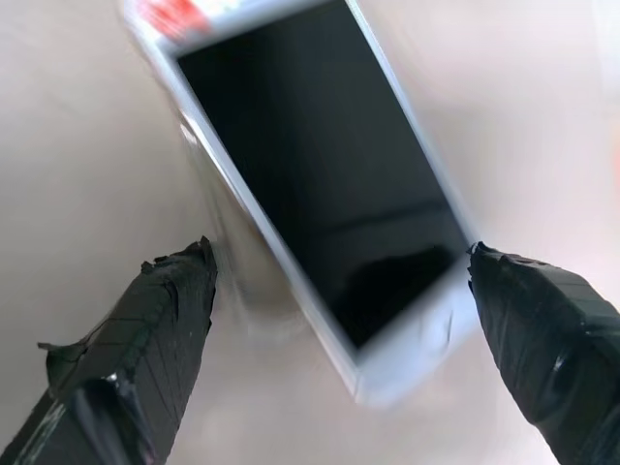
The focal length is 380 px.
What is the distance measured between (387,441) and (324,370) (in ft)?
0.092

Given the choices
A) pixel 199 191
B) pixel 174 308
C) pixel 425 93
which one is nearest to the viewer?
pixel 174 308

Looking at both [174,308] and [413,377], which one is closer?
[174,308]

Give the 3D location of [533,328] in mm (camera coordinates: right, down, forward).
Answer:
(42, 18, 70)

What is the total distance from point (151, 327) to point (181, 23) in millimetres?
71

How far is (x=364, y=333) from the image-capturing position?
9.7cm

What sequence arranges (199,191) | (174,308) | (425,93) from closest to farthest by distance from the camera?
(174,308) < (199,191) < (425,93)

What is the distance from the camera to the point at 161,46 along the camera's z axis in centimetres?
8.9

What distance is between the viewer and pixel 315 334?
10.0 centimetres

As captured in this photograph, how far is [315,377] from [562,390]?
5.6cm

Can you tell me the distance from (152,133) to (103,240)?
2.8 centimetres

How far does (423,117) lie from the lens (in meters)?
0.122

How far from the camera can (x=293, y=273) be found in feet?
0.316

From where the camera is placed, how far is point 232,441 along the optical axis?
8.7 cm

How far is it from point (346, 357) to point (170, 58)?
0.281 feet

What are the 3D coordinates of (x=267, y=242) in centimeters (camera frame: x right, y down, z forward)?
(-1.0, 0.2, 9.8)

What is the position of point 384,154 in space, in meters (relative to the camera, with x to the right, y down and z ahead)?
(0.023, -0.023, 0.113)

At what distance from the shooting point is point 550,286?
0.225 feet

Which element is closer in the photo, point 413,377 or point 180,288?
point 180,288

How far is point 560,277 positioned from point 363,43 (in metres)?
0.084

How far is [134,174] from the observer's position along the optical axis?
0.090 m

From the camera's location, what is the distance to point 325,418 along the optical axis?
100mm

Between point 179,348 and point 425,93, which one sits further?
point 425,93
